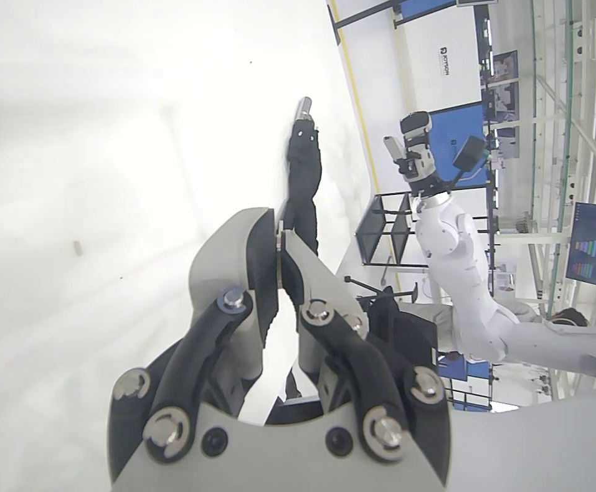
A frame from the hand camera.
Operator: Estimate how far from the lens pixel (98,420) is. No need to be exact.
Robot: That's 0.2 m.
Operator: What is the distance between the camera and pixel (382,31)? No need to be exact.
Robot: It's roughly 3.5 m from the lens.
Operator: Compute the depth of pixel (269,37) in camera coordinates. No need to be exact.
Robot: The depth is 0.4 m.
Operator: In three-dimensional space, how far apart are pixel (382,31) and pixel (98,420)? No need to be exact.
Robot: I get 4.4 m.
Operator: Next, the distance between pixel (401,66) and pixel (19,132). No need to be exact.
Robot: Close to 4.8 m.
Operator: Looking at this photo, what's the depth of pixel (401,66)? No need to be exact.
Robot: It's 4.0 m away.
